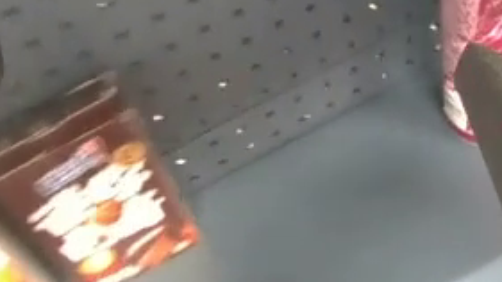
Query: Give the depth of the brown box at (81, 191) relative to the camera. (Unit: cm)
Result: About 36.4 cm from the camera.
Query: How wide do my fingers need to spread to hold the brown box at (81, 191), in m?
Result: About 0.101 m across.
